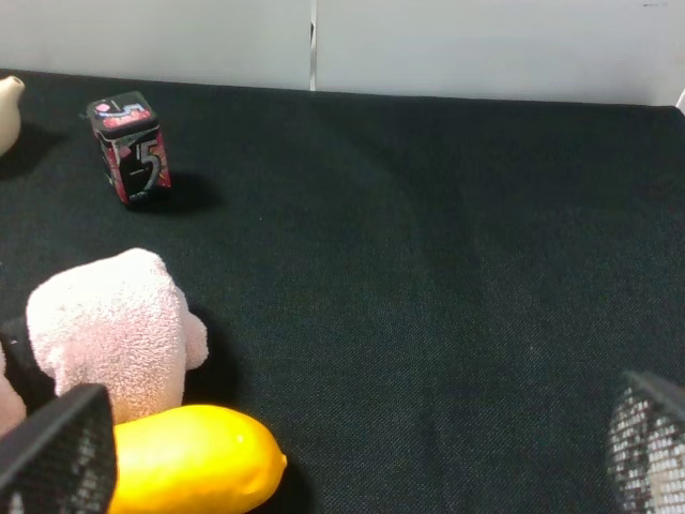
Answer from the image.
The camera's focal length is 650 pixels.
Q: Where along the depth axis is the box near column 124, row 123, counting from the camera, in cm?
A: I'd estimate 47.7 centimetres.
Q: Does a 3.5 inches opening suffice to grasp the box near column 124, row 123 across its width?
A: yes
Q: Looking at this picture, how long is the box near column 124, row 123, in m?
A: About 0.082 metres.
